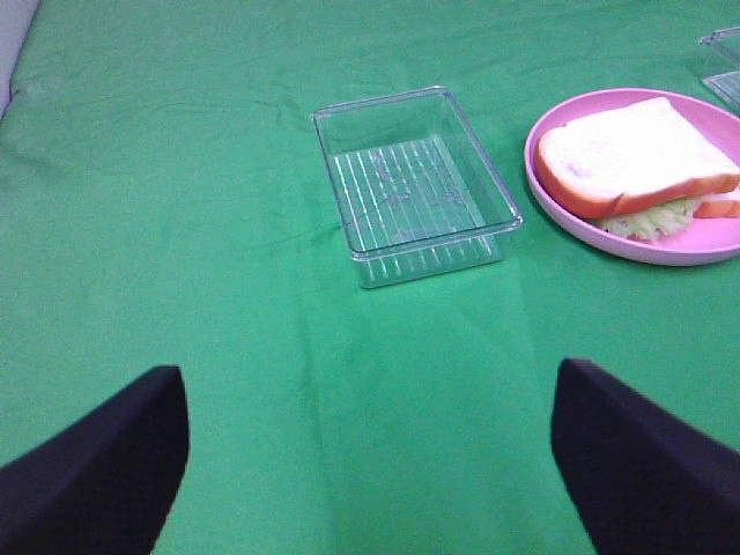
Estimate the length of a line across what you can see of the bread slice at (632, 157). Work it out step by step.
Physical span ≈ 13.6 cm
Edge pixels: (539, 178), (708, 141)
Span in the image = √((708 - 539)² + (178 - 141)²) = 173 px
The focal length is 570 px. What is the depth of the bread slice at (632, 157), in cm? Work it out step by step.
Distance from the camera = focal length × physical span / span in the image = 570 × 13.6 / 173 = 44.8 cm
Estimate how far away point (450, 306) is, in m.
0.44
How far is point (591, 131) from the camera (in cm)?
48.2
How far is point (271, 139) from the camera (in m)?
0.58
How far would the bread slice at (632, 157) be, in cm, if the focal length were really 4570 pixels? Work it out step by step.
Distance from the camera = focal length × physical span / span in the image = 4570 × 13.6 / 173 = 359.3 cm
